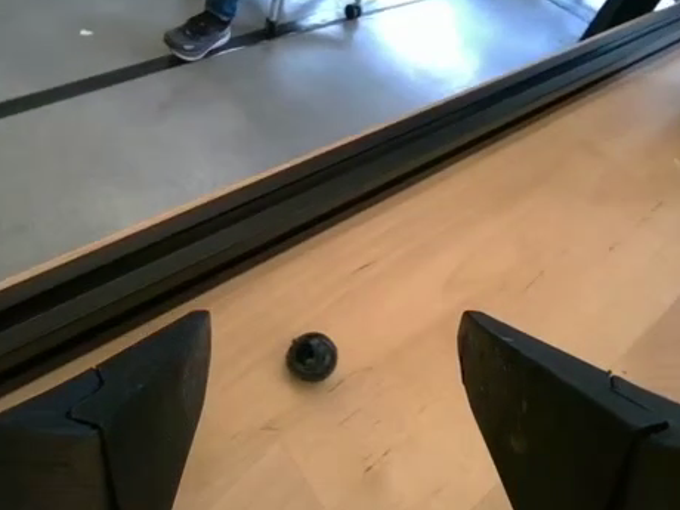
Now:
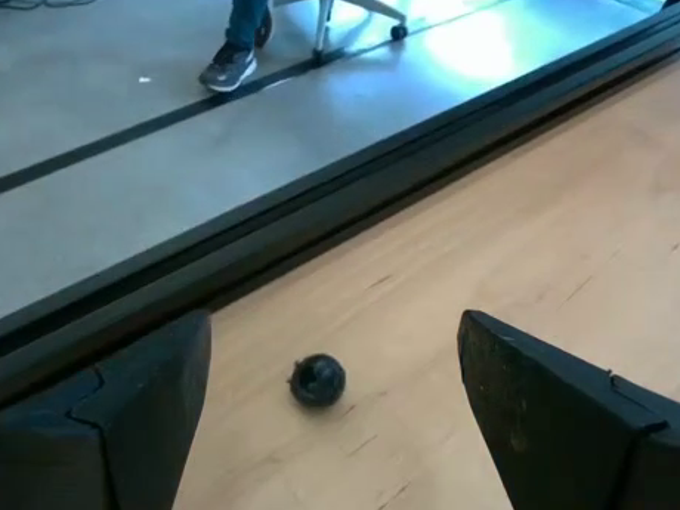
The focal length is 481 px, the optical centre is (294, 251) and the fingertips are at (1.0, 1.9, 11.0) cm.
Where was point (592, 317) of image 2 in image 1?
[545, 305]
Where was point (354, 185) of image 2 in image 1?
[343, 177]
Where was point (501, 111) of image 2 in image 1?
[475, 116]
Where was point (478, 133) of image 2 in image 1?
[451, 134]
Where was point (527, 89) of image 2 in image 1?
[495, 96]
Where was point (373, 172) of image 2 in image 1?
[360, 166]
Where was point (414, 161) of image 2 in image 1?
[397, 158]
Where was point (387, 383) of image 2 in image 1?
[372, 359]
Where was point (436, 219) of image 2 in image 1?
[411, 213]
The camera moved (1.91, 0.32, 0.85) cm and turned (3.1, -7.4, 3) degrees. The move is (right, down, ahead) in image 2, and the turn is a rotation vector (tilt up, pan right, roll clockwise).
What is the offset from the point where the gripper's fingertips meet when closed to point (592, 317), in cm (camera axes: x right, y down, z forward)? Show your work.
Match in image 1: (545, 305)
Lens distortion: small
Corrected for the turn = (545, 305) rotated by (-3.1, 7.4, -3) degrees = (636, 321)
Parallax in x = 636 − 592 = 44 px
Pixels from centre = 636 − 294 = 342 px
Depth = (focal length × move right − pixels from centre × move ahead) ÷ parallax = (481 × 1.91 − 342 × 0.85) ÷ 44 = (918.71 − 290.7) ÷ 44 = 628.01 ÷ 44 = 14.3 cm
Right of the camera = (x − centre x) × depth ÷ focal length = (592 − 294) × 14.3 ÷ 481 = 8.9 cm
Down from the camera = (y − centre y) × depth ÷ focal length = (317 − 251) × 14.3 ÷ 481 = 2.0 cm
Offset = (right, down, depth) − fingertips = (8.9, 2.0, 14.3) − (1.0, 1.9, 11.0) = (7.9, 0.1, 3.3) cm
Between the fingers? no
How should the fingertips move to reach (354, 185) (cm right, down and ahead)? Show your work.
Match in image 1: (343, 177)
Lens distortion: small
Corrected for the turn = (343, 177) rotated by (-3.1, 7.4, -3) degrees = (403, 198)
Parallax in x = 403 − 354 = 49 px
Pixels from centre = 403 − 294 = 109 px
Depth = (focal length × move right − pixels from centre × move ahead) ÷ parallax = (481 × 1.91 − 109 × 0.85) ÷ 49 = (918.71 − 92.65) ÷ 49 = 826.06 ÷ 49 = 16.9 cm
Right of the camera = (x − centre x) × depth ÷ focal length = (354 − 294) × 16.9 ÷ 481 = 2.1 cm
Down from the camera = (y − centre y) × depth ÷ focal length = (185 − 251) × 16.9 ÷ 481 = -2.3 cm
Offset = (right, down, depth) − fingertips = (2.1, -2.3, 16.9) − (1.0, 1.9, 11.0) = (1.1, -4.2, 5.9) cm
Between the fingers? no
